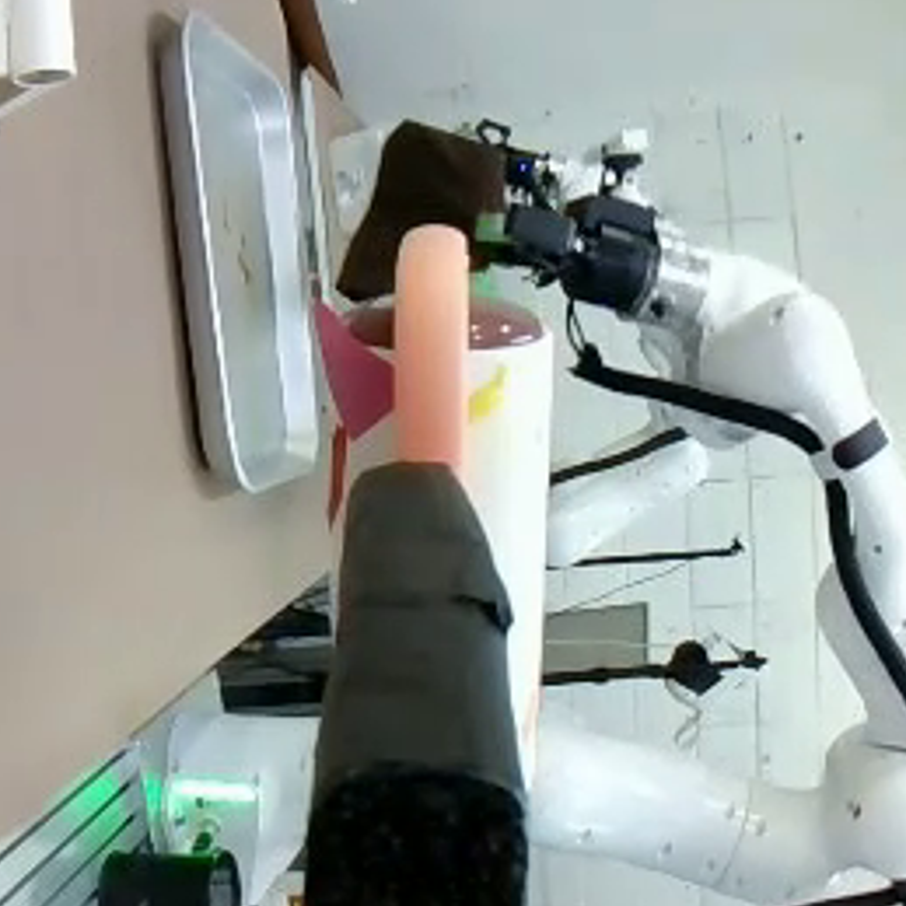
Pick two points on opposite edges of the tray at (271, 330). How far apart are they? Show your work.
Real size ≈ 37.0 cm
Opposite edges: (219, 30), (265, 486)
Size in pixels = √((265 − 219)² + (486 − 30)²) = 458 px
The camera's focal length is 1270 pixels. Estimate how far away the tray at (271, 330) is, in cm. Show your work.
Depth = focal length × real size / size in pixels = 1270 × 37.0 / 458 = 102.6 cm
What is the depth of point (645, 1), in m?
3.839
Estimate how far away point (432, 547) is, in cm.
14.0
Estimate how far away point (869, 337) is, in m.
3.826
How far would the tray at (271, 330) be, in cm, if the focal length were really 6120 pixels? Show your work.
Depth = focal length × real size / size in pixels = 6120 × 37.0 / 458 = 494.4 cm
